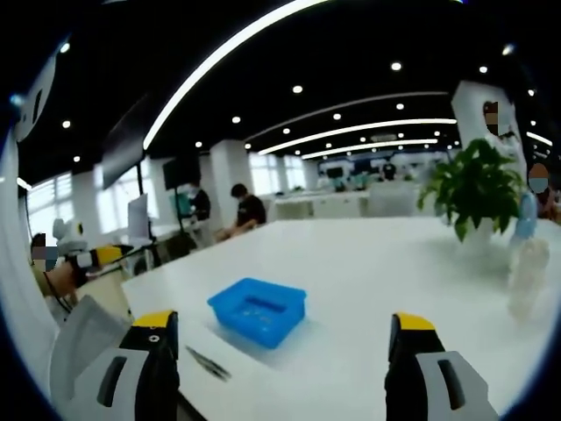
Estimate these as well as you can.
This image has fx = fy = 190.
**Question:** What's the straight distance from the container at (255, 330) over to the tweezers at (208, 363)?
**Answer:** I get 0.3 feet.

**Question:** Does the gap between the lens and pixel (216, 152) exceed 6 feet? (Y/N)
**Answer:** Y

**Question:** Tell me the distance from the camera to the container at (255, 330).
**Answer:** The depth is 0.8 feet.

**Question:** Between pixel (216, 152) and pixel (362, 137), how far is it?
**Answer:** My estimate is 13.0 feet.

